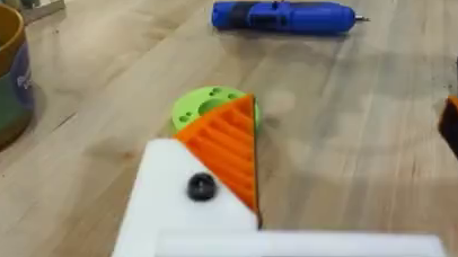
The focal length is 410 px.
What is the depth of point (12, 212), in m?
0.324
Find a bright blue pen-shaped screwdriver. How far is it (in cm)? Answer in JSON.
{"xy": [283, 16], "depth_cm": 56.8}
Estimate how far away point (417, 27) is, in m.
0.647
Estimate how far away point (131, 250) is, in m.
0.111
